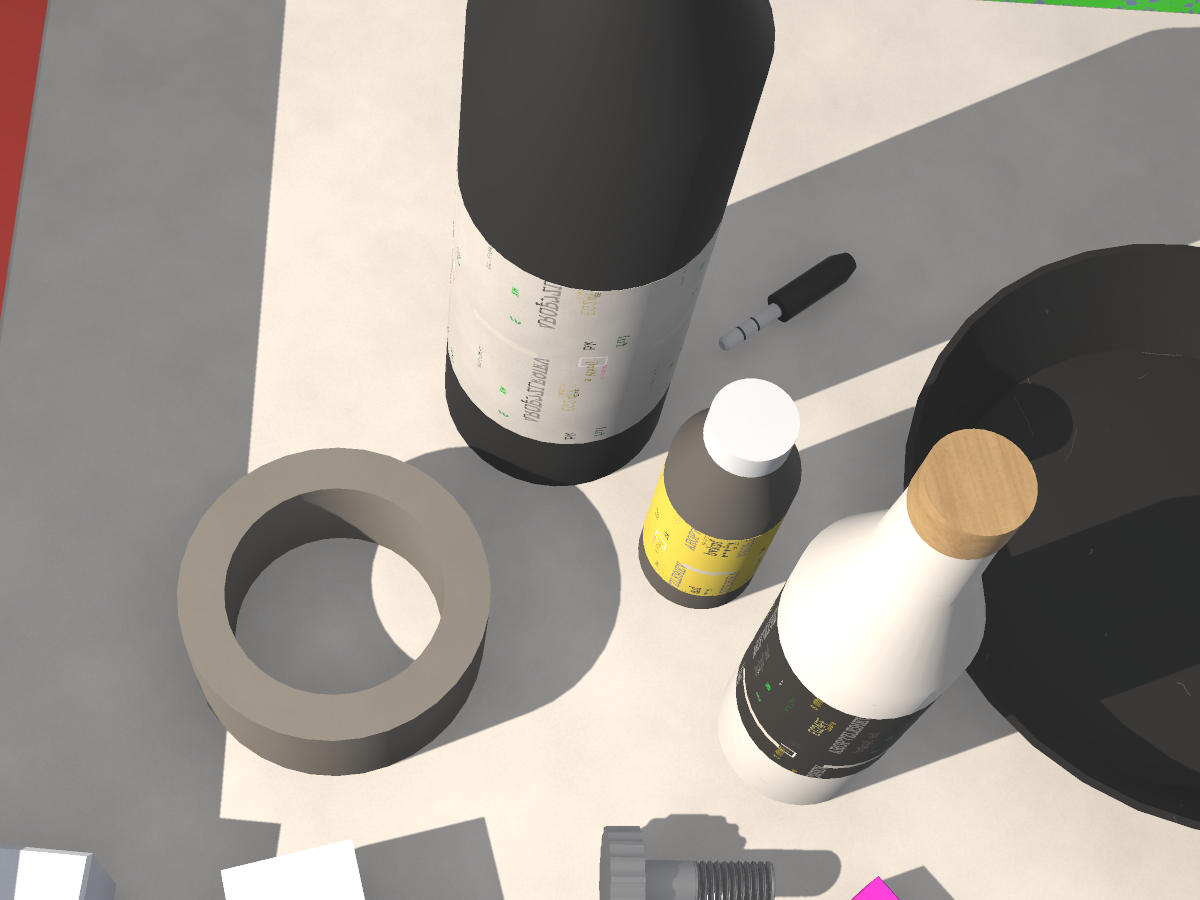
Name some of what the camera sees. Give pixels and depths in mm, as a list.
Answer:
- plug (795, 297): 728 mm

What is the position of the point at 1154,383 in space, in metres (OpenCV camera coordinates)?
(0.230, -0.028, 0.739)

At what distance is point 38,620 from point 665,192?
29.9 centimetres

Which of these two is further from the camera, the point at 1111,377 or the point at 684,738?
the point at 1111,377

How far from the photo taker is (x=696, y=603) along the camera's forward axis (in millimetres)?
676

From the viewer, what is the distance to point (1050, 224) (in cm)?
77.2

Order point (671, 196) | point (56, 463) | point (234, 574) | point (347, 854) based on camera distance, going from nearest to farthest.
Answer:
1. point (671, 196)
2. point (347, 854)
3. point (234, 574)
4. point (56, 463)

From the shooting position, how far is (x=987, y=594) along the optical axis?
2.271 ft

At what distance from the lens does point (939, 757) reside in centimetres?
66.7

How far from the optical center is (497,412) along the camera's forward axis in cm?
65.3

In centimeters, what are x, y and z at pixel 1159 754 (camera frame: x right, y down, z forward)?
(21.1, 11.5, 67.3)

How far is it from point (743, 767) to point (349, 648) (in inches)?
5.96

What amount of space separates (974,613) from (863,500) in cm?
19.3

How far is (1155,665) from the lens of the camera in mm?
687

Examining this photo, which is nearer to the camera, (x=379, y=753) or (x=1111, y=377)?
(x=379, y=753)

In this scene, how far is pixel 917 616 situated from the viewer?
1.646 feet

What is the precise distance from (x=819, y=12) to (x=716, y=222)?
0.284 metres

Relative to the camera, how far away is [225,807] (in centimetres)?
63.2
